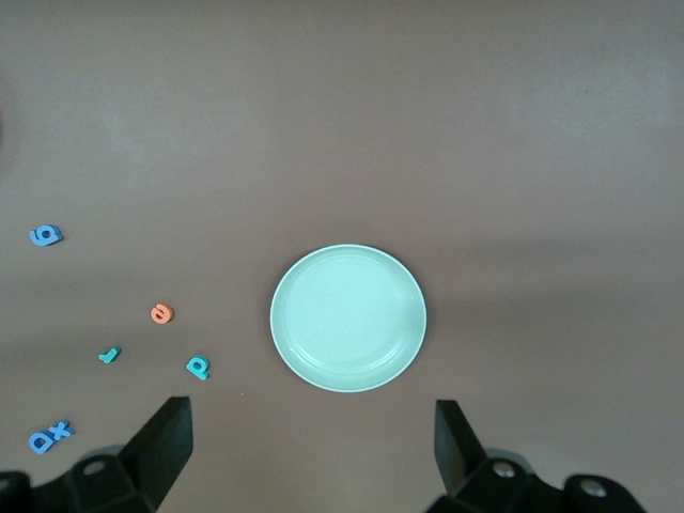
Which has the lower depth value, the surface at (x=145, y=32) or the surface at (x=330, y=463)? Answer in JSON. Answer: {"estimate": "surface at (x=145, y=32)"}
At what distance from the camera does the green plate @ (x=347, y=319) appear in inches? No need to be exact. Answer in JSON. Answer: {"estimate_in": 22}
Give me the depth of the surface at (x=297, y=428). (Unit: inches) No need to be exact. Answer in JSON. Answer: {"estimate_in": 23}
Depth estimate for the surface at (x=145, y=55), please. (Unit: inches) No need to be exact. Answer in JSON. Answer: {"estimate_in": 19}
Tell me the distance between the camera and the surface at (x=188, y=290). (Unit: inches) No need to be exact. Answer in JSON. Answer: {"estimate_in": 21}
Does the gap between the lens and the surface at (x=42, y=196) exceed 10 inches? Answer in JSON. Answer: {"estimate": true}
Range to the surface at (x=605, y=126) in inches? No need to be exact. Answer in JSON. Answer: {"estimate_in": 20}
